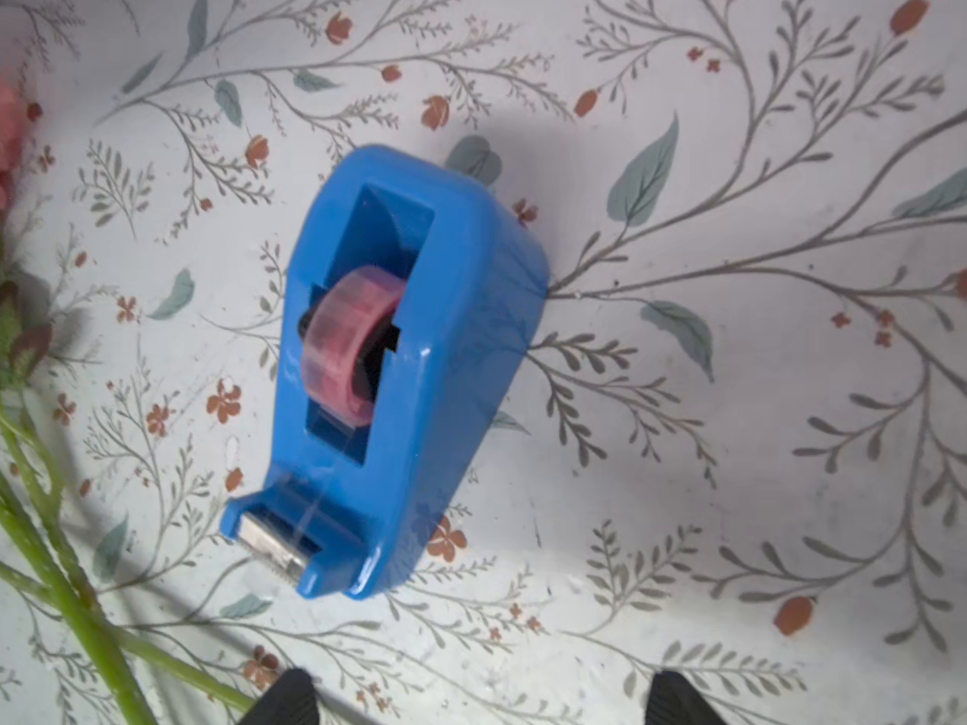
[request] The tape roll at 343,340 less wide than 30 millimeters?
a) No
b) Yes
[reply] b
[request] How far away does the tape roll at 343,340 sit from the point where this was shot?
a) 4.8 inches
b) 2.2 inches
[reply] a
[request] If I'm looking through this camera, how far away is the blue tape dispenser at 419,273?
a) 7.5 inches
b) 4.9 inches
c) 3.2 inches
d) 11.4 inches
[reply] b
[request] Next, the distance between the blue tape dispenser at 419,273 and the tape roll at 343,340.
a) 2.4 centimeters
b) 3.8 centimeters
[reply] a
